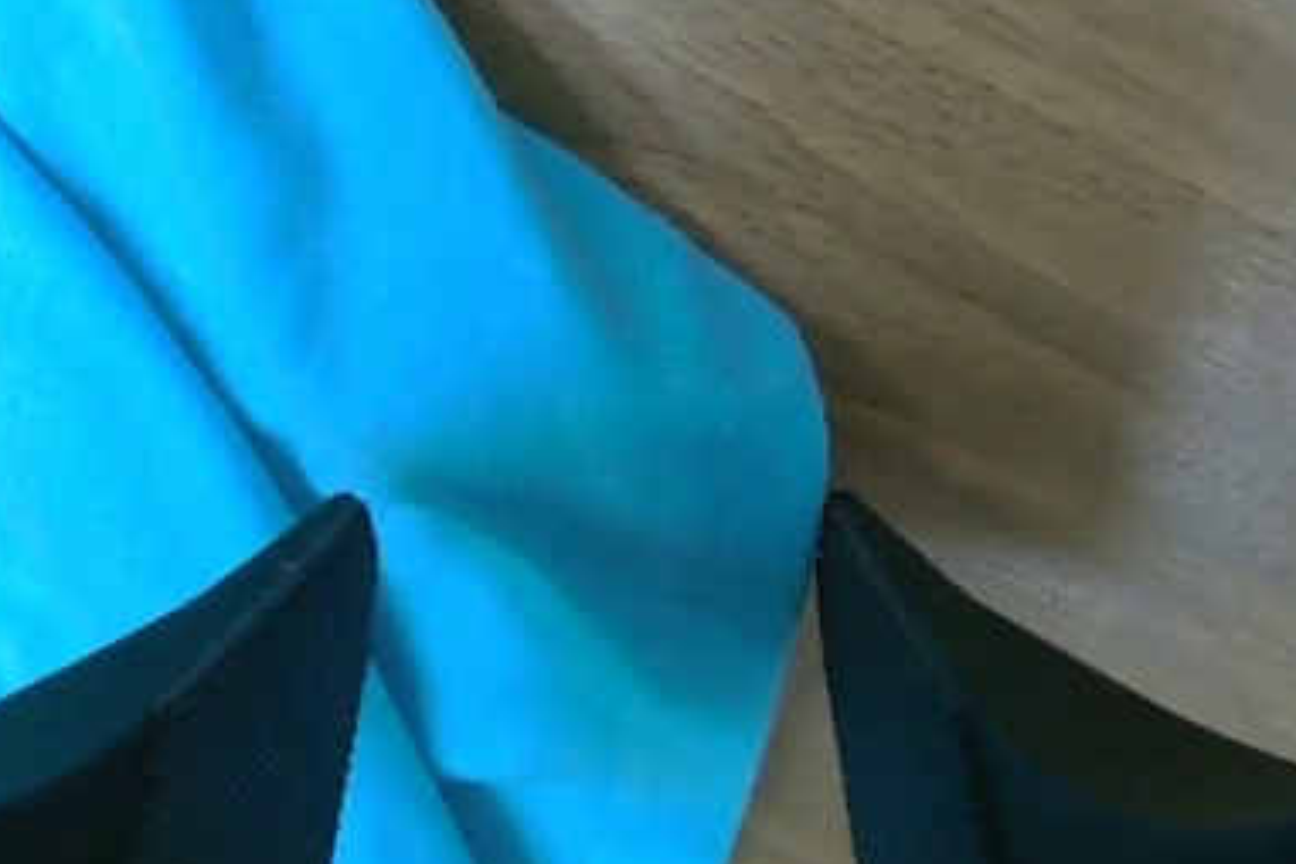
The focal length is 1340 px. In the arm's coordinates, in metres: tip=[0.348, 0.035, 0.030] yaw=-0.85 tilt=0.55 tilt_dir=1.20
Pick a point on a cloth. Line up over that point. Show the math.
Cloth: pixel (39, 212)
Where the gripper would land: (605, 495)
Offset right in the image ≈ -0.069 m
Offset up in the image ≈ 0.030 m
Image right, in the arm's axes = (cos(yaw), sin(yaw)) = (cos(-0.85), sin(-0.85)) = (0.660, -0.751)
Image up, in the arm's axes = (-sin(yaw), cos(yaw)) = (0.751, 0.660)
Move = offset right × image right + offset up × image up = -0.069 × (0.660, -0.751) + 0.030 × (0.751, 0.660) = (-0.023, 0.072) m
Target = tip + move = (0.348, 0.035) + (-0.023, 0.072) = (0.325, 0.107) m
Distance to move = √((-0.023)² + 0.072²) = 0.076 m
Lined up to begin with (within 0.02 m)? 0.076 ≥ 0.02, so no
